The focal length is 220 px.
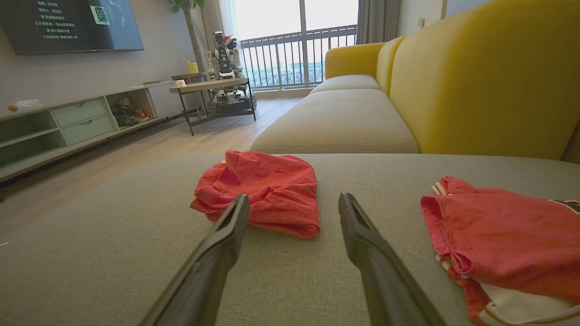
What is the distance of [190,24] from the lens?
3.135 meters

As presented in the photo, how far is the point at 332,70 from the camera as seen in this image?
2818mm

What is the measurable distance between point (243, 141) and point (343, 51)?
1.752 metres

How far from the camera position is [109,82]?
2.296 m

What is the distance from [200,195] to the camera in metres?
0.265

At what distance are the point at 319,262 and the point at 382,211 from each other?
0.118m

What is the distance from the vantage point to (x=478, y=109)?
52.4cm

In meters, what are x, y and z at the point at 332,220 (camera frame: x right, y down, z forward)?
(0.056, 0.052, 0.298)

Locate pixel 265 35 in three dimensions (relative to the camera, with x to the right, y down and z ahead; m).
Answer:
(-0.434, -2.563, 3.867)

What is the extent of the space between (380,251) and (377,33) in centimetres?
396.3

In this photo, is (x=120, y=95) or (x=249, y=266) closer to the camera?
(x=249, y=266)

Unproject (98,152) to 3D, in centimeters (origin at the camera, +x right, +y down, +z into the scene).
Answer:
(-185.5, -28.6, 210.9)

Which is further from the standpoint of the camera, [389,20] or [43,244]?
[389,20]

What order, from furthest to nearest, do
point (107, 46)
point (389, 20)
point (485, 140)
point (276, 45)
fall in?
1. point (276, 45)
2. point (389, 20)
3. point (107, 46)
4. point (485, 140)

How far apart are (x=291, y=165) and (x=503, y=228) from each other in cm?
26.3

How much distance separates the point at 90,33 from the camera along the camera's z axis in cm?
205.5

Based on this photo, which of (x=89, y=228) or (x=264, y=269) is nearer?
(x=264, y=269)

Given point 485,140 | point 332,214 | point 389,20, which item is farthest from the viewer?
point 389,20

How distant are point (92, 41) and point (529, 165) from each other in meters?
3.208

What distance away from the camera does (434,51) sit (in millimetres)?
639

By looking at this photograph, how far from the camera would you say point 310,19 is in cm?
355.5

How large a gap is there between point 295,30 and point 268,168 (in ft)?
13.759

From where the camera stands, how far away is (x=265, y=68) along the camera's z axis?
408.7 centimetres
